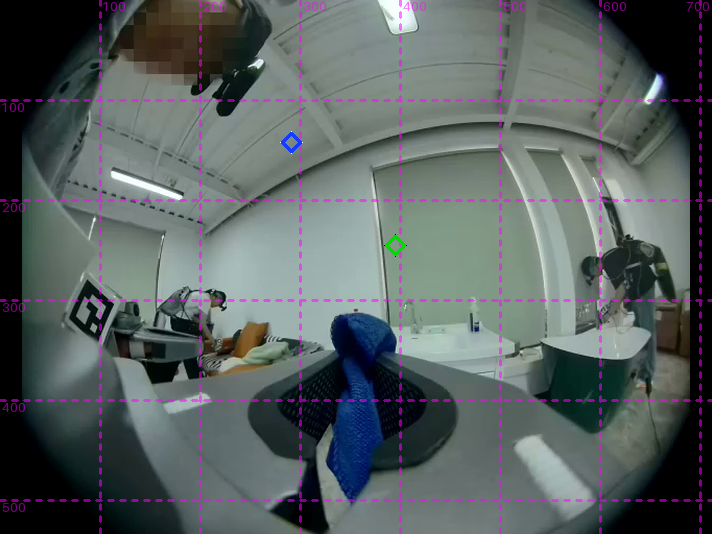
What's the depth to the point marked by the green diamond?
Approximately 5 feet.

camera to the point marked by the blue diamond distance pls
It's 5 feet away.

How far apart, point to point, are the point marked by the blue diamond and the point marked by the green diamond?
6 feet

